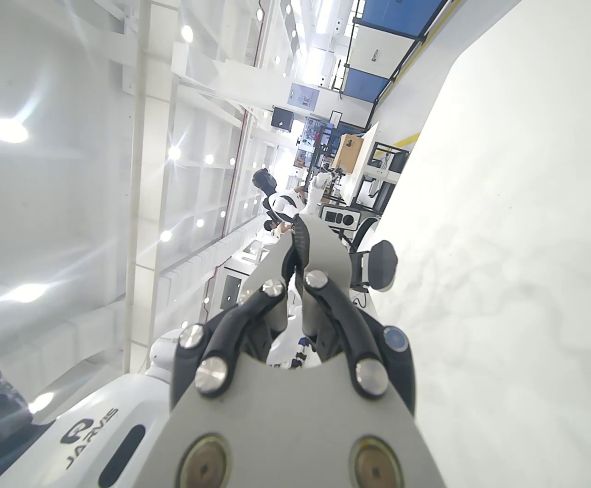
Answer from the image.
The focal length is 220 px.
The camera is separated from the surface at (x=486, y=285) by 0.23 m.
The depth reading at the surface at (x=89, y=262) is 3.20 m.
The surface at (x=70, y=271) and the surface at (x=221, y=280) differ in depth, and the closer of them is the surface at (x=70, y=271).
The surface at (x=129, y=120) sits 3.18 m from the camera.
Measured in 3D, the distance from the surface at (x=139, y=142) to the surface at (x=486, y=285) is 4.17 m.
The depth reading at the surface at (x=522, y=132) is 0.25 m.
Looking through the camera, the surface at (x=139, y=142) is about 3.13 m away.
